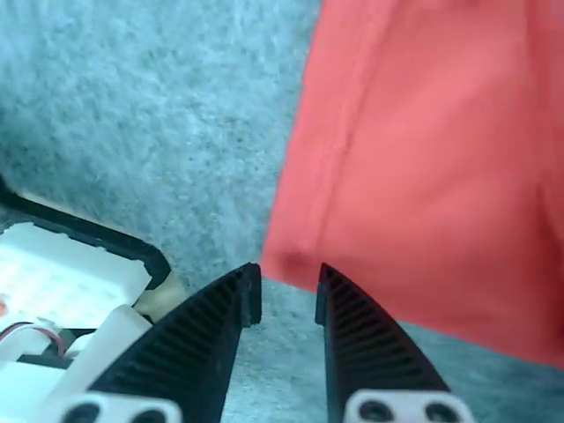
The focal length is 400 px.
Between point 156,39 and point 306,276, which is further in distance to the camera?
point 306,276

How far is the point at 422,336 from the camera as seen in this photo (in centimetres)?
14.7

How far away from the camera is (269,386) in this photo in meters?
0.185

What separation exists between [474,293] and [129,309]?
0.122 m

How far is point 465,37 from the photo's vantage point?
93 millimetres

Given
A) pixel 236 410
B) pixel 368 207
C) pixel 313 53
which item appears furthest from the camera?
pixel 236 410

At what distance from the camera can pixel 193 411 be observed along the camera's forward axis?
0.246 feet

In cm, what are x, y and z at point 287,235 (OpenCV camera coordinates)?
(-0.1, 0.8, 13.4)

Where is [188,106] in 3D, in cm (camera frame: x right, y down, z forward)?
(-3.0, -3.1, 11.6)

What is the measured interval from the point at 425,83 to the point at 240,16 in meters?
0.049

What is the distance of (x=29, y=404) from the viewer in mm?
132

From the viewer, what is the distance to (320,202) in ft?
0.410

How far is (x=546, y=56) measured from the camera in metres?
0.092

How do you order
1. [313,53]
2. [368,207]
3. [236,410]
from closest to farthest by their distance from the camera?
[313,53]
[368,207]
[236,410]

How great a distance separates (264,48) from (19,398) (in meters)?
0.139

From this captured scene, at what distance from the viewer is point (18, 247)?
5.79 inches

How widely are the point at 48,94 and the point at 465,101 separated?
122 millimetres

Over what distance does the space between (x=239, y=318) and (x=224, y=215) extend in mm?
37

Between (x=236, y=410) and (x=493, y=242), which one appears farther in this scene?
(x=236, y=410)

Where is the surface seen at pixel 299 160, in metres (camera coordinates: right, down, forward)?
(0.003, -0.015, 0.119)

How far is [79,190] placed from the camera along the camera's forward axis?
142mm

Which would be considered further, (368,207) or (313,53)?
(368,207)

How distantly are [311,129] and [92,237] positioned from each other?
0.095 meters
